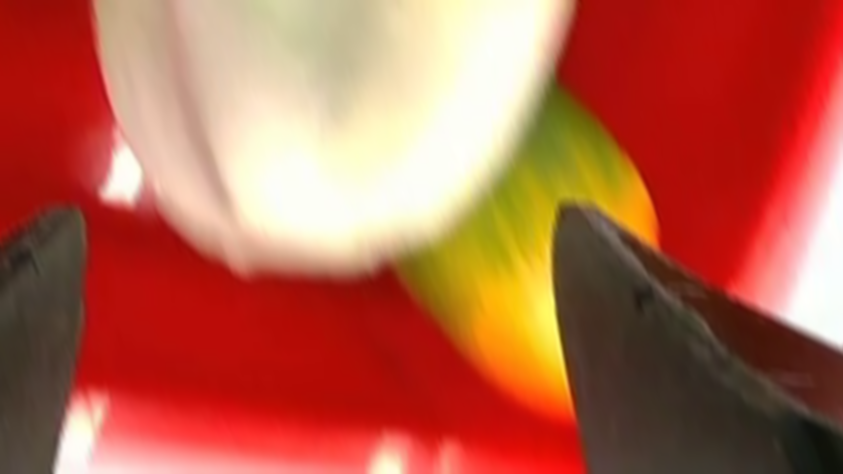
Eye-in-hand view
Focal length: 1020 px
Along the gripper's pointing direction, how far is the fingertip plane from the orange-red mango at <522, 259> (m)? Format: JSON {"answer_m": 0.036}
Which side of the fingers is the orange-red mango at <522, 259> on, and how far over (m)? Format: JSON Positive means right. {"right_m": 0.046}
